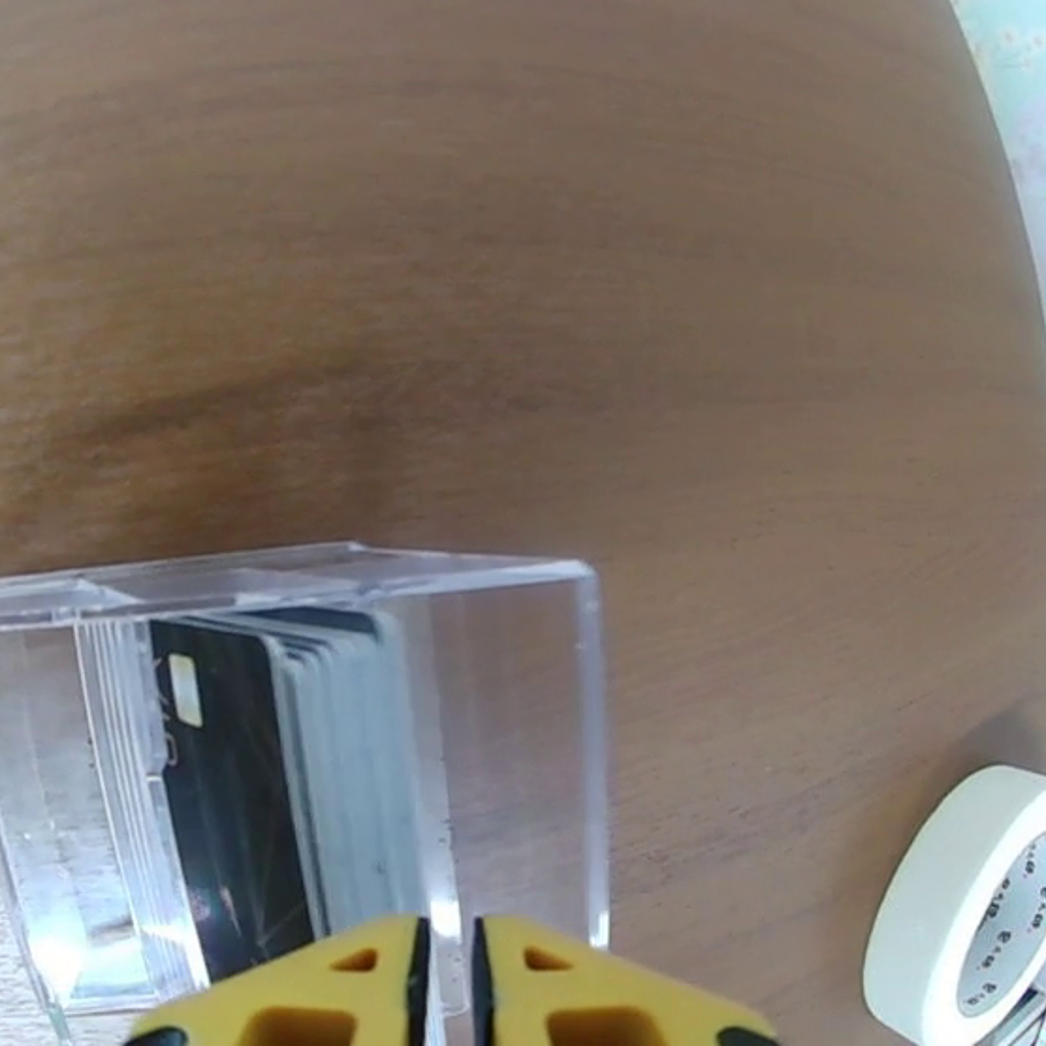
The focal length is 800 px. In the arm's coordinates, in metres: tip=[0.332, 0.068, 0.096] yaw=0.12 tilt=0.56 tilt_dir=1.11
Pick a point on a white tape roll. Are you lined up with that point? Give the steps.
White tape roll: at (973, 909)
Where the gripper would land: (361, 747)
Error right in the image ≈ 0.195 m
Error up in the image ≈ -0.084 m
Image right, in the arm's axes = (cos(yaw), sin(yaw)) = (cos(0.12), sin(0.12)) = (0.993, 0.120)
Image up, in the arm's axes = (-sin(yaw), cos(yaw)) = (-0.120, 0.993)
Move = error right × image right + error up × image up = 0.195 × (0.993, 0.120) + (-0.084) × (-0.120, 0.993) = (0.204, -0.060) m
Target = tip + move = (0.332, 0.068) + (0.204, -0.060) = (0.536, 0.008) m
Length of the move = √(0.204² + (-0.060)²) = 0.213 m
Lined up (within 0.02 m)? 0.213 ≥ 0.02, so no
